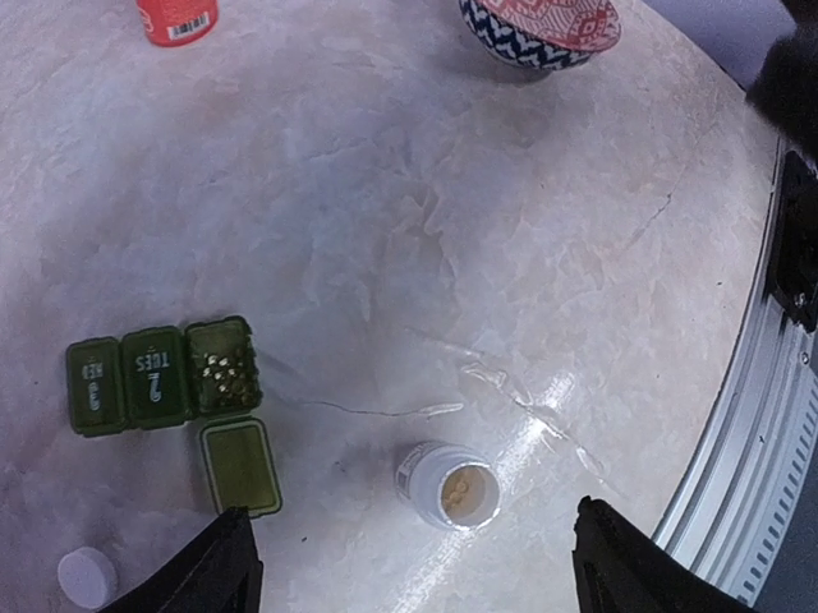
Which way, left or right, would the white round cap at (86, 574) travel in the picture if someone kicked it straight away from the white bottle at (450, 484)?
left

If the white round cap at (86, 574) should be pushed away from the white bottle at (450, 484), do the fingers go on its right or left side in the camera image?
right

